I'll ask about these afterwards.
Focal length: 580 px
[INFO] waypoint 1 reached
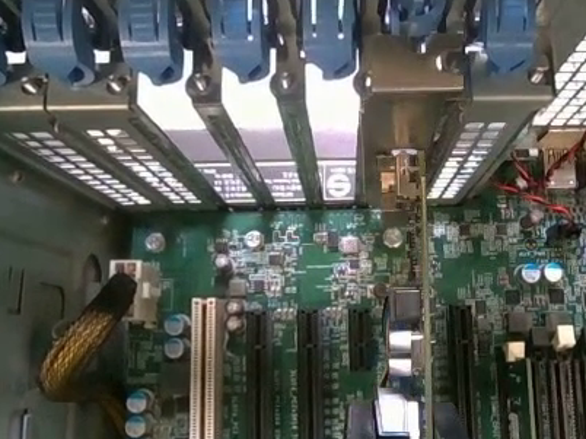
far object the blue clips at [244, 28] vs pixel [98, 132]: pixel [98, 132]
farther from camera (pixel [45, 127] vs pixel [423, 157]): pixel [423, 157]
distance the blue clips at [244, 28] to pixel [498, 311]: 16 cm
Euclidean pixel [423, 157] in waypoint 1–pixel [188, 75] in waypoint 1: 8 cm
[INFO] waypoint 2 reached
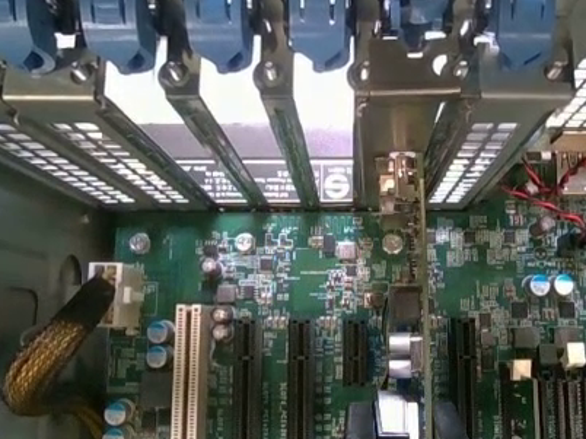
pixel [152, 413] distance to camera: 22 cm
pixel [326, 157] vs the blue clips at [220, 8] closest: the blue clips at [220, 8]
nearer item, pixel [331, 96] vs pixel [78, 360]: pixel [331, 96]
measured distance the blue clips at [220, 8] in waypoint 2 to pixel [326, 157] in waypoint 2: 7 cm
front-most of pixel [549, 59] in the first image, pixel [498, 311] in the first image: pixel [549, 59] in the first image
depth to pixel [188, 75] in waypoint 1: 14 cm
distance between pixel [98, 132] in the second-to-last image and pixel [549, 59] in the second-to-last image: 12 cm
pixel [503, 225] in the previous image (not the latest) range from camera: 24 cm
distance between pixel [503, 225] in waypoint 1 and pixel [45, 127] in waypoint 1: 18 cm
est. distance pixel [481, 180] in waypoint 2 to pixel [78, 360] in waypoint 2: 15 cm
